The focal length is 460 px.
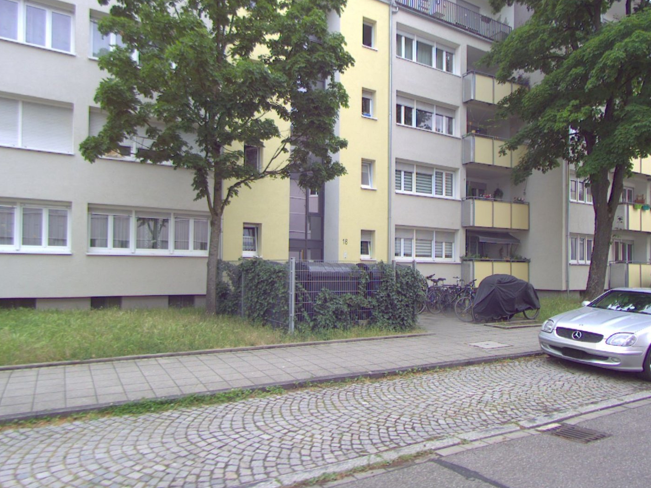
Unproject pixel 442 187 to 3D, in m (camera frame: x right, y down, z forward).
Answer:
(5.35, -2.51, 21.04)

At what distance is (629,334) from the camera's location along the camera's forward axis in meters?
6.90

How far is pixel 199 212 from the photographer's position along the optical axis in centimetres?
1523

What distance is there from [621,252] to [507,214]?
8.16 m

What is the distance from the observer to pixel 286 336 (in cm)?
833

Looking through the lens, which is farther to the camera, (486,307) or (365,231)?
(365,231)

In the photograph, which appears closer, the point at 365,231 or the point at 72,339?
the point at 72,339

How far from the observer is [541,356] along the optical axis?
26.0 ft

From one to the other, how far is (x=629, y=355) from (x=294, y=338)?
528 cm

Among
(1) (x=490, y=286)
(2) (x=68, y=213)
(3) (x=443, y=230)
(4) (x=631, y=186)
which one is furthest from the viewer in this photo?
(4) (x=631, y=186)

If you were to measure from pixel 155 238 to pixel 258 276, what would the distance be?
6.41m

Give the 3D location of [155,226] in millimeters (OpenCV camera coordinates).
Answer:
(-5503, -531, 14729)

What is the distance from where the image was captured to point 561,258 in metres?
20.7

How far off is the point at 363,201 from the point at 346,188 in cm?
91

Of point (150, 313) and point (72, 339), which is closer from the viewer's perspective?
point (72, 339)

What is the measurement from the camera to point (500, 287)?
11.9 metres

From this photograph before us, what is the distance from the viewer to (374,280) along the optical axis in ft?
32.4

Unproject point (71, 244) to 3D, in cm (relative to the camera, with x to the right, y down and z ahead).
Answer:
(-731, 3, 1305)

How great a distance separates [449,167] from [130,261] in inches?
566

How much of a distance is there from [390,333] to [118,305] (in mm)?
6890

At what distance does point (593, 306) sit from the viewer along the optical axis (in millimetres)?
8061

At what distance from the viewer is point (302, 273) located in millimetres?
9079

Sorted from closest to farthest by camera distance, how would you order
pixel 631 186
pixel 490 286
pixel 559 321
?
pixel 559 321 < pixel 490 286 < pixel 631 186
